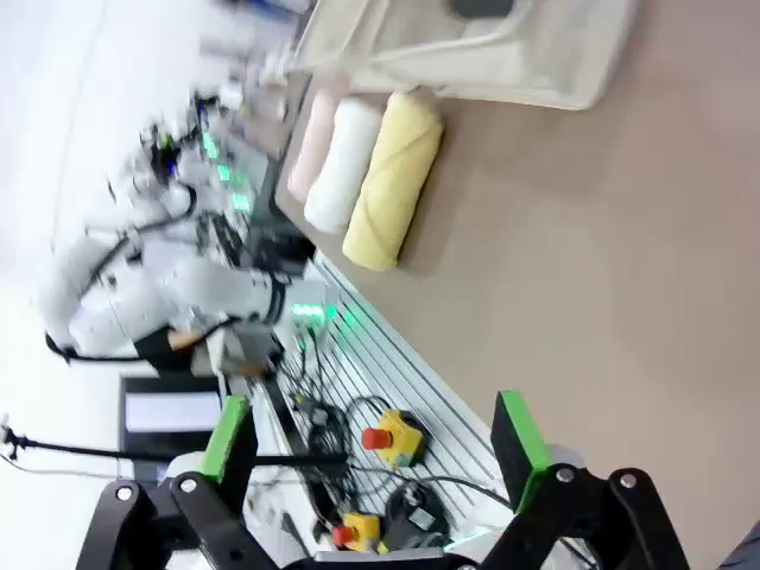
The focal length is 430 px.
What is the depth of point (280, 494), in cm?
110.8
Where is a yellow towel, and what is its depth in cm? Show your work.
Position in the image: (407, 143)
Edges: (367, 267), (420, 102)
Span in the image = sqrt((420 - 367)^2 + (267 - 102)^2) = 173 px
Physical span: about 22.1 cm
Distance from the camera = focal length * physical span / span in the image = 430 * 22.1 / 173 = 54.9 cm
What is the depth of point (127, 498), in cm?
8.0
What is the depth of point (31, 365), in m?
3.199
